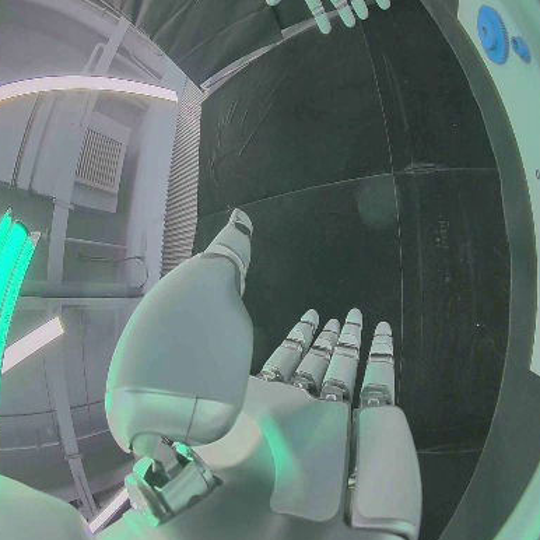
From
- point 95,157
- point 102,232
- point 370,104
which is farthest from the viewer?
point 102,232

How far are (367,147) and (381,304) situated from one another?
1.411 ft

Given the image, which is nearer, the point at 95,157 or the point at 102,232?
the point at 95,157

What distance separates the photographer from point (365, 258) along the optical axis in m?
0.59

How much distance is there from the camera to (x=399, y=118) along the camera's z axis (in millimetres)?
500

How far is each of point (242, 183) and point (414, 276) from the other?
2.550ft

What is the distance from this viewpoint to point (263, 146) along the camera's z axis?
2.672 ft

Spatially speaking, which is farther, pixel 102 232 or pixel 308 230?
pixel 102 232

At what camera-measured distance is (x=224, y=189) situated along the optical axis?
944 mm

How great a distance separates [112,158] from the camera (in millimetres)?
1357

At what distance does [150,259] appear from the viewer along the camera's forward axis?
4.608 feet

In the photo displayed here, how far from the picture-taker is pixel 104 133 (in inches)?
48.67

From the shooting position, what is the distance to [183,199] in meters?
1.17

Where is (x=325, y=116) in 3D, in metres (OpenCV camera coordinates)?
(0.232, -0.491, 0.657)

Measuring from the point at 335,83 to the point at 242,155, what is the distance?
51.5 centimetres

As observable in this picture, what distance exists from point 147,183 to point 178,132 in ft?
1.60

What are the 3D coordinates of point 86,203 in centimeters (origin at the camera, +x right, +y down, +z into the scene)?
(-159.9, -48.2, 112.3)

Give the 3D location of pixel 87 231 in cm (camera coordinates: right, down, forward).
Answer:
(-156.7, -27.6, 114.1)

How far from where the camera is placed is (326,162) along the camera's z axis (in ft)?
2.15

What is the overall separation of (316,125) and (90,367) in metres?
1.99

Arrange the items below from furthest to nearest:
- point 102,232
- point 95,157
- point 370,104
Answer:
1. point 102,232
2. point 95,157
3. point 370,104

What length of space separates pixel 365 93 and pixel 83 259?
2.06m

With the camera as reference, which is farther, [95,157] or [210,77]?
[95,157]
